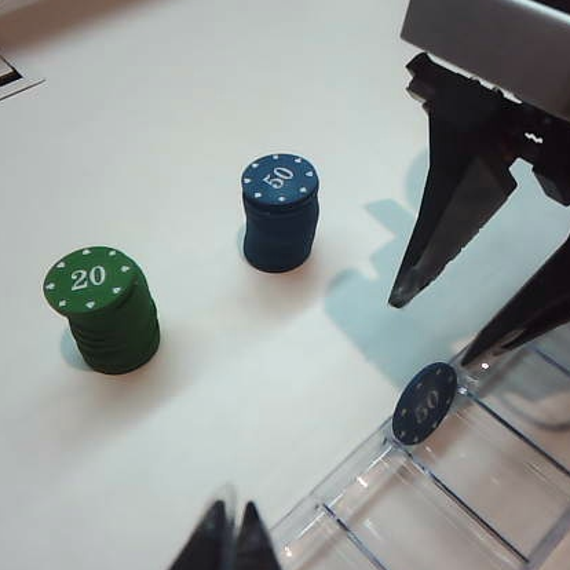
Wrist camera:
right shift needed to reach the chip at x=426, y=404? yes
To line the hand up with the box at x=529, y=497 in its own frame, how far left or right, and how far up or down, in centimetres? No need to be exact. right: 10 centimetres / down: 12 centimetres
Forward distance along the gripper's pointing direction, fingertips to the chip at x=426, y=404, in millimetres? 135 millimetres
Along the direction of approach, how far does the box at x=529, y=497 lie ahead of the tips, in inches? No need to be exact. 5 inches
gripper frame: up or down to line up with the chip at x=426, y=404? down
